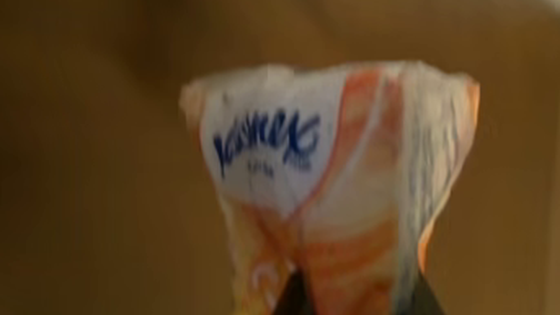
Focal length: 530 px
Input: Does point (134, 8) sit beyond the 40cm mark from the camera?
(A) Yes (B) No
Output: B
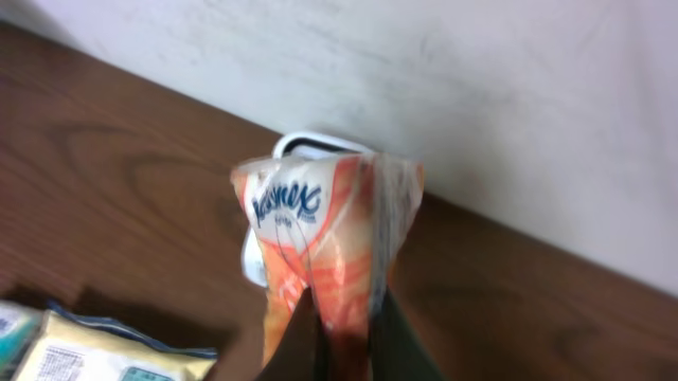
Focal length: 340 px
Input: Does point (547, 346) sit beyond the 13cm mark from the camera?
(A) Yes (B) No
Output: A
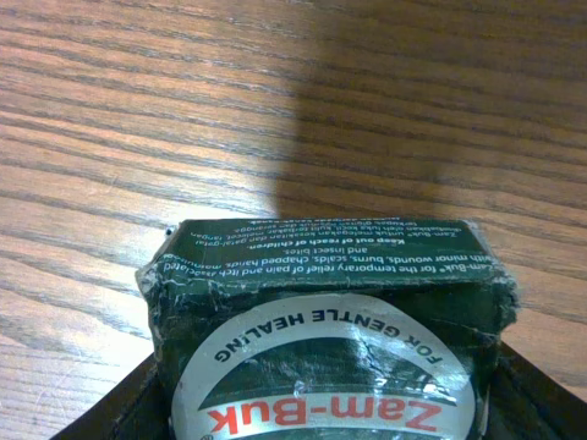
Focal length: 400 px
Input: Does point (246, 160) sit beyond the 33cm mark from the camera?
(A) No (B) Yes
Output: A
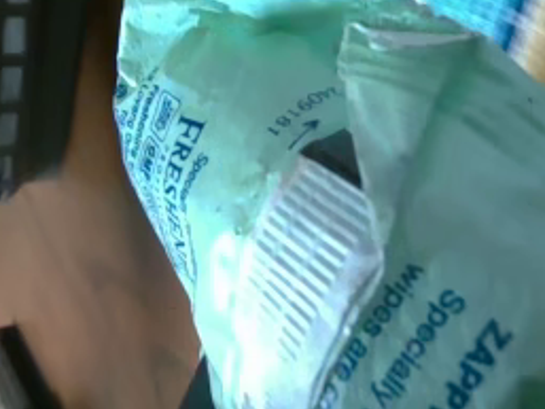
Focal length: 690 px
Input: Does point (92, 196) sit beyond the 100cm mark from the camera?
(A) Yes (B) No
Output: B
